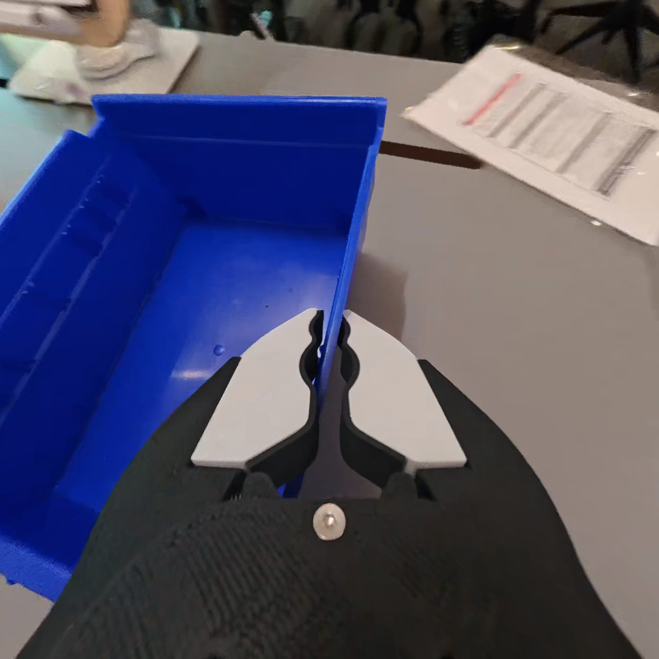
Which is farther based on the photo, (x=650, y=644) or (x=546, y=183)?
(x=546, y=183)

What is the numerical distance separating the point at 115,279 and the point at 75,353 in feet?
0.206

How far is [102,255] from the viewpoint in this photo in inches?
8.38

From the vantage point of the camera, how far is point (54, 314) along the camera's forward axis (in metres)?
0.190

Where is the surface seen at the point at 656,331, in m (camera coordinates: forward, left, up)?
(0.231, -0.274, -0.002)

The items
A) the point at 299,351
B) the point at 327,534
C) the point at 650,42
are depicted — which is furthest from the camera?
the point at 650,42

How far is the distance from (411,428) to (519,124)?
1.338 feet

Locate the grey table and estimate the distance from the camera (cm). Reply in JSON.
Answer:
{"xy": [499, 321], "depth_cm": 24.2}

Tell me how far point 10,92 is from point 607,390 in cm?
76.5

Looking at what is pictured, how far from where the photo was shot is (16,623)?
0.601 ft

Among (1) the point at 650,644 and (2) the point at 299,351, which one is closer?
(2) the point at 299,351

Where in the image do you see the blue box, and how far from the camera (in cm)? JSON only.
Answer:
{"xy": [351, 249], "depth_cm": 12.8}

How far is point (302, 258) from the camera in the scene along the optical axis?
24.3 cm

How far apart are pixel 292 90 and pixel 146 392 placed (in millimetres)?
394

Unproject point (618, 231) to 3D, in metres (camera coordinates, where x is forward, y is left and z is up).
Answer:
(0.265, -0.277, 0.094)

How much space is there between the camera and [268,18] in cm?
152.9

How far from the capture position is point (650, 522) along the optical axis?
188mm

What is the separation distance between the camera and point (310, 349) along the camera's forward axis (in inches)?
3.94

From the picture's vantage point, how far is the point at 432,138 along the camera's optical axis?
318 mm
